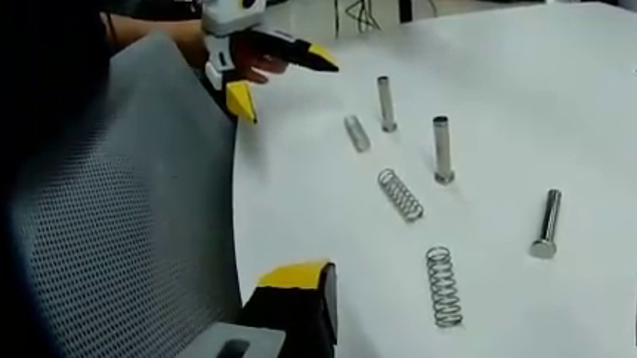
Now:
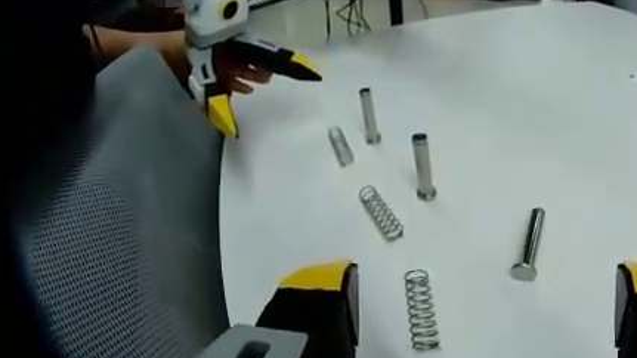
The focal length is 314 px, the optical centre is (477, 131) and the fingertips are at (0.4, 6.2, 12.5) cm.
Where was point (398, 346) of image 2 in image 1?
[421, 323]
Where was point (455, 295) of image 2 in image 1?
[476, 273]
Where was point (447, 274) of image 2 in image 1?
[467, 254]
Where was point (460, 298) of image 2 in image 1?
[481, 276]
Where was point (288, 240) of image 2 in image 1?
[304, 224]
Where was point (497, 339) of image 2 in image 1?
[519, 315]
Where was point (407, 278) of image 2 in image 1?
[428, 256]
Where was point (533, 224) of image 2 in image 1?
[551, 205]
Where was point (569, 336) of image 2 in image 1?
[589, 313]
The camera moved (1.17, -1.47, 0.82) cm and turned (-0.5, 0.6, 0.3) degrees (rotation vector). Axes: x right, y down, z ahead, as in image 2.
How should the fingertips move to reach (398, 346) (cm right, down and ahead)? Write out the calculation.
In image 1: (421, 323)
Lens distortion: too large to triangulate
Depth by eye: about 14.6 cm
Right of the camera: about -4.6 cm
Down from the camera: about 12.4 cm
From the fingertips = (right, down, depth) - fingertips = (-4.6, 12.4, 14.6) - (0.4, 6.2, 12.5) = (-5.0, 6.2, 2.1) cm
Between the fingers? no
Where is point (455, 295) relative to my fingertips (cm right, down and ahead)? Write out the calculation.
In image 1: (476, 273)
Lens distortion: too large to triangulate
Depth by eye: about 17.9 cm
Right of the camera: about -1.4 cm
Down from the camera: about 10.3 cm
From the fingertips = (right, down, depth) - fingertips = (-1.4, 10.3, 17.9) - (0.4, 6.2, 12.5) = (-1.8, 4.1, 5.4) cm
Between the fingers? no
